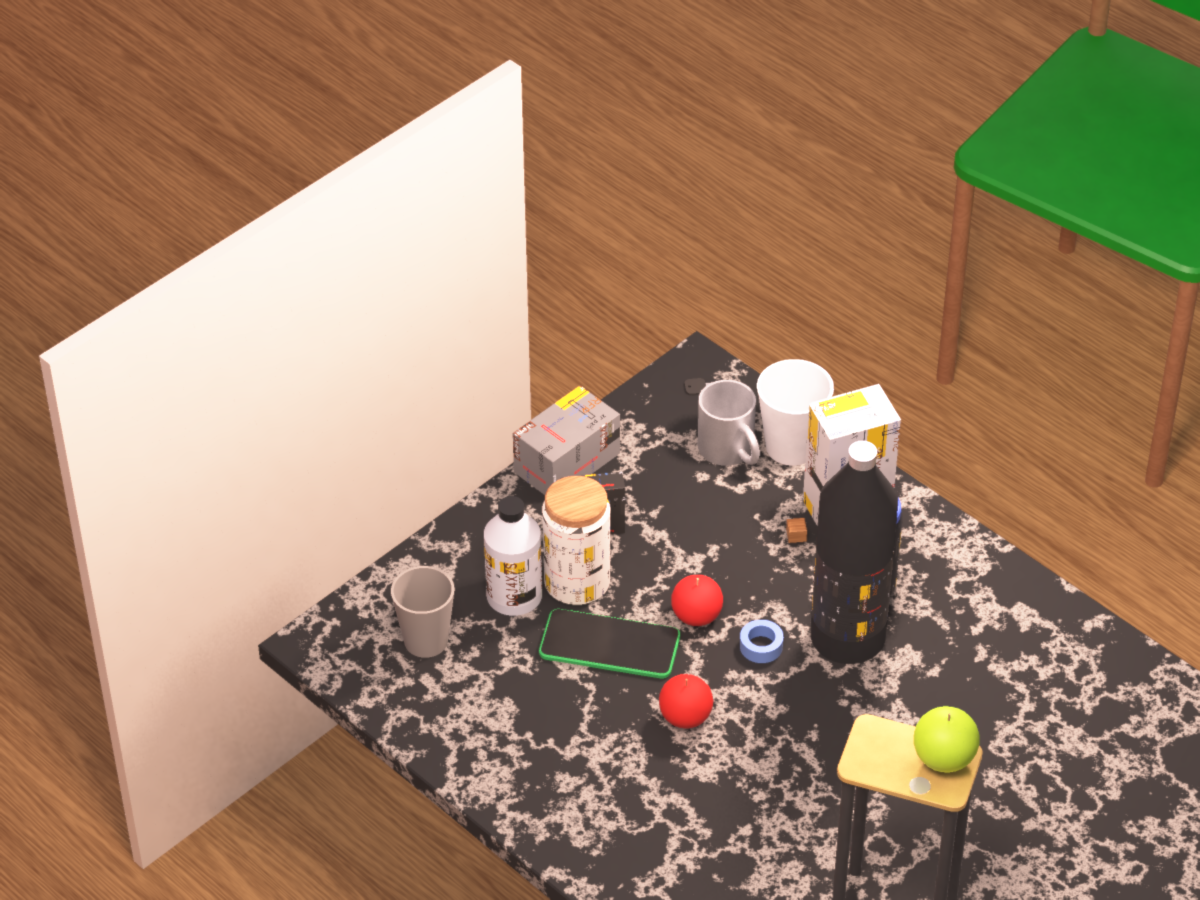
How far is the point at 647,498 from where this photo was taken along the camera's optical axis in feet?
12.51

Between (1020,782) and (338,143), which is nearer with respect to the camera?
(1020,782)

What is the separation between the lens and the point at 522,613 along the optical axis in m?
3.69

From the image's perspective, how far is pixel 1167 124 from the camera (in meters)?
4.73

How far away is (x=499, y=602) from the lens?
144.67 inches

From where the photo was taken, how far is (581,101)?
548.7 centimetres

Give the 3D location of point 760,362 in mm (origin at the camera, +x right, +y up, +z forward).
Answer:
(258, 140, 5037)

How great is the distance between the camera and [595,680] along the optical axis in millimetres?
3616

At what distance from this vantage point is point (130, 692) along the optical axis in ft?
13.47

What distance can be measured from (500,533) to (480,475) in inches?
33.70

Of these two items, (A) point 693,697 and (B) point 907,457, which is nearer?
(A) point 693,697

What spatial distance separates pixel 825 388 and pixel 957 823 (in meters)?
0.71

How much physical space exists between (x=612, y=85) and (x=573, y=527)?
2.06 metres

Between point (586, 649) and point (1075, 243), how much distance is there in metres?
1.85

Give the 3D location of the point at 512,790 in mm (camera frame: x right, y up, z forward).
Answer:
(-98, -381, 3507)

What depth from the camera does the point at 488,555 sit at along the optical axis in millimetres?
3630

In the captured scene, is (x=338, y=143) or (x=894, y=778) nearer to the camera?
(x=894, y=778)
